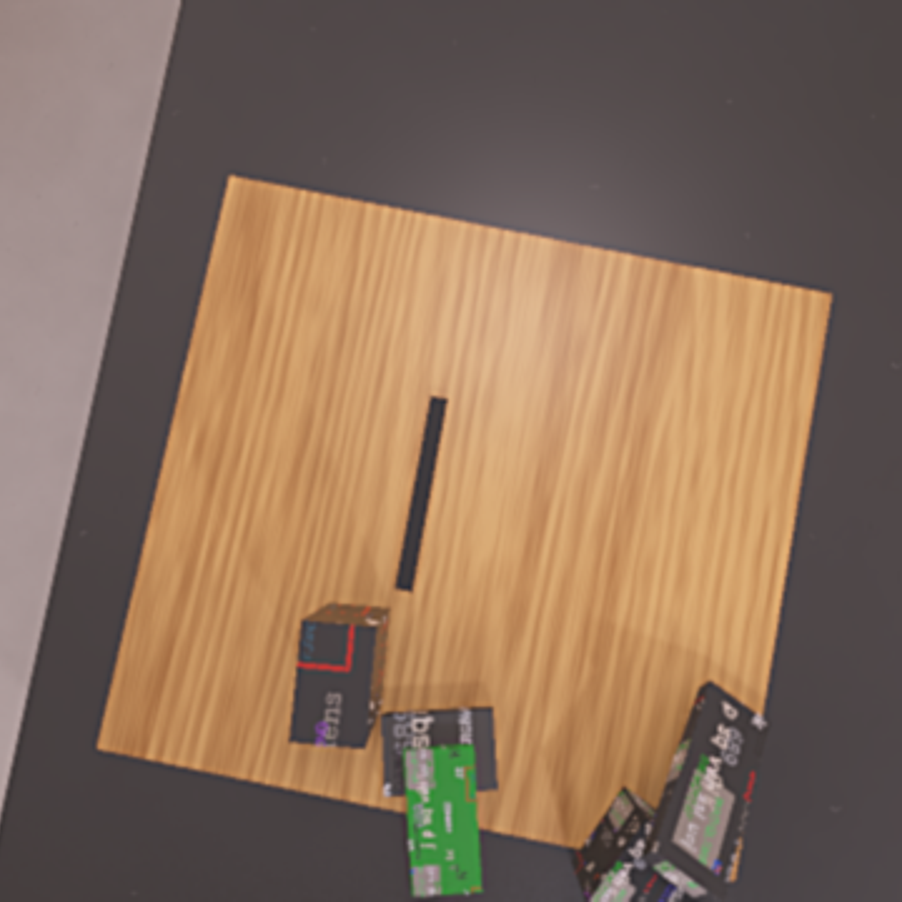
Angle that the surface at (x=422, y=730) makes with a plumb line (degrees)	90
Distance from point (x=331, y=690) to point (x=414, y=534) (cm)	14
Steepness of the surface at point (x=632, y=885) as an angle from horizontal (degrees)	0
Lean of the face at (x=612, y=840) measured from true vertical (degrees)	1
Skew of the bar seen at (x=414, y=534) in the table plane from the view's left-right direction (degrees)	80
